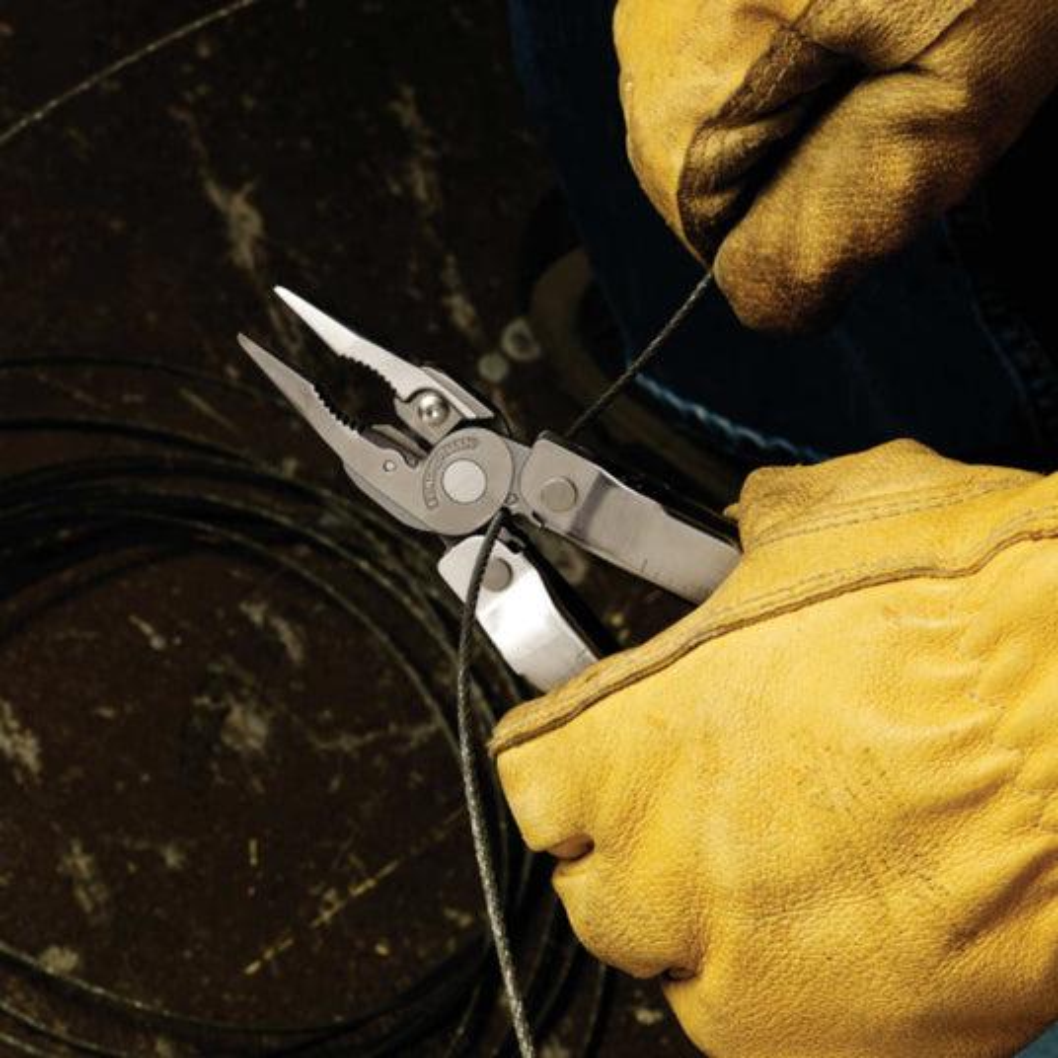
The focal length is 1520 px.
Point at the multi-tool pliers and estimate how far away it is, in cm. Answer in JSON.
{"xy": [488, 478], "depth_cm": 36.5}
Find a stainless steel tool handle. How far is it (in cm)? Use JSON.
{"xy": [622, 524], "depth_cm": 35.6}
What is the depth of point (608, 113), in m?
0.430
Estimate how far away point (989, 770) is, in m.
0.300
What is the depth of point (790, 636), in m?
0.314
